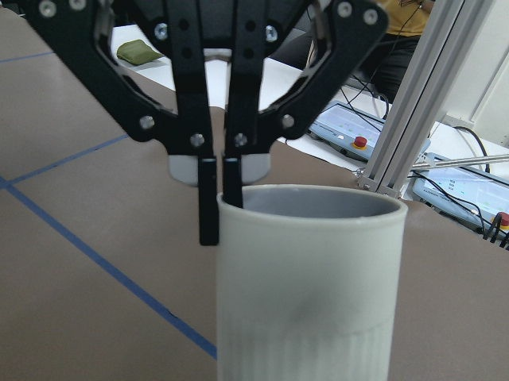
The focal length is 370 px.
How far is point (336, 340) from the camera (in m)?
0.145
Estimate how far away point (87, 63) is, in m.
0.127
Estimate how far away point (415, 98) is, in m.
0.508
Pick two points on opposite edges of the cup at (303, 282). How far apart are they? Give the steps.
Physical size ≈ 7.8 cm
Endpoints: (217, 282), (397, 282)
Apparent size = 397 − 217 = 180 px
